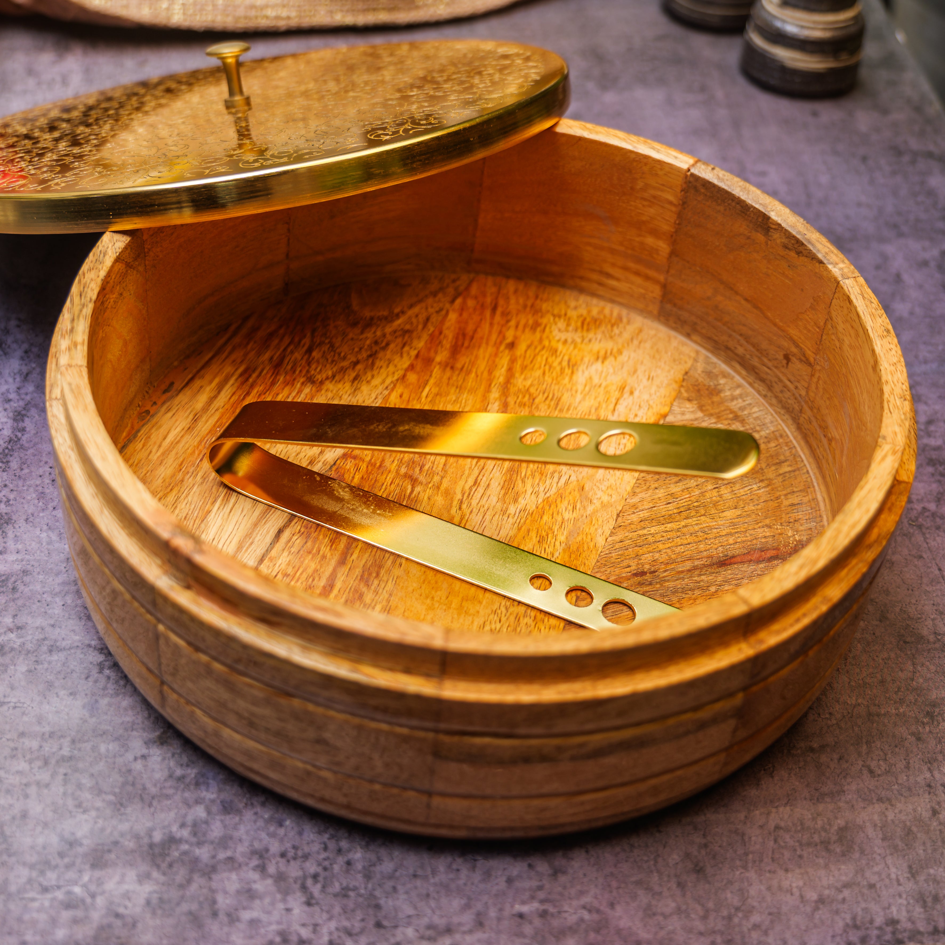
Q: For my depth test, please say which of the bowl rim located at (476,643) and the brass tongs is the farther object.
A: brass tongs
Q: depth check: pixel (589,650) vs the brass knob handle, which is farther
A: brass knob handle
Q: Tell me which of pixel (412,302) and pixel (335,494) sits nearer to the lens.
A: pixel (335,494)
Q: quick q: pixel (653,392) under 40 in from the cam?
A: yes
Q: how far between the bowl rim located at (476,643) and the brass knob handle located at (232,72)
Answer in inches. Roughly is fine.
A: 9
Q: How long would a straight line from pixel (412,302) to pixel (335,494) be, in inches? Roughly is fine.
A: 4
